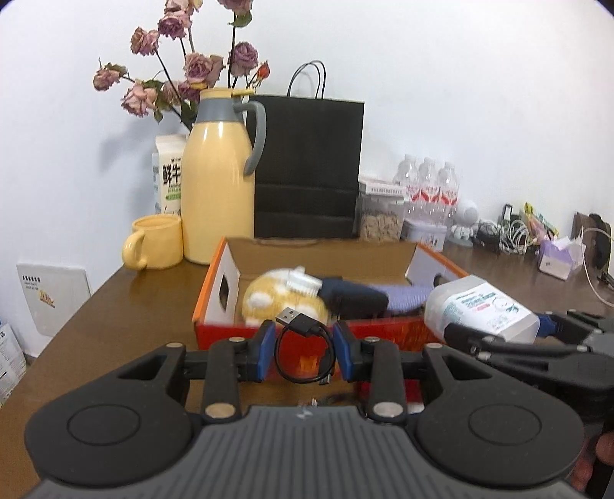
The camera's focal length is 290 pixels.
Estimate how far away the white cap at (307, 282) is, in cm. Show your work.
True size ≈ 3.8 cm
Edge pixels: (288, 274), (319, 288)
Size in the image = sqrt((319 - 288)^2 + (288 - 274)^2) = 34 px
Distance from the camera = focal length * true size / size in the image = 290 * 3.8 / 34 = 32.4 cm
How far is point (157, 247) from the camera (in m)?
0.450
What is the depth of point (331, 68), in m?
0.612
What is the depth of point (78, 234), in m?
0.700
